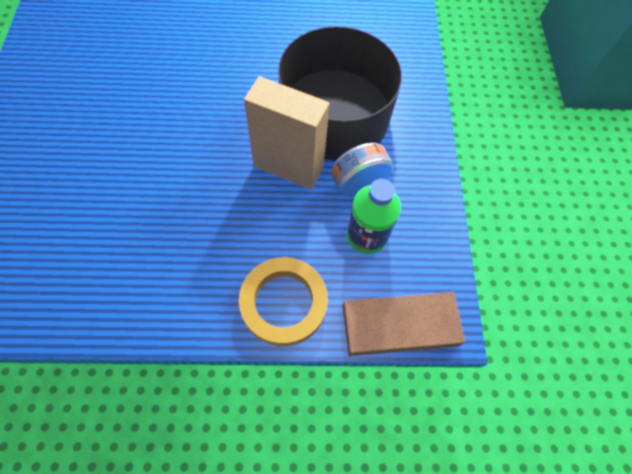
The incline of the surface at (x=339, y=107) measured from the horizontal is 0°.
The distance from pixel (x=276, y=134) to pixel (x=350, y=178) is 11.4 centimetres.
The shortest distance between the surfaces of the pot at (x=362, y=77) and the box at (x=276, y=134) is 1.5 centimetres.
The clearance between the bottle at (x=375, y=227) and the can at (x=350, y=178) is 3.1 centimetres.
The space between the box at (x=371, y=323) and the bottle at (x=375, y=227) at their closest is 7.2 centimetres.
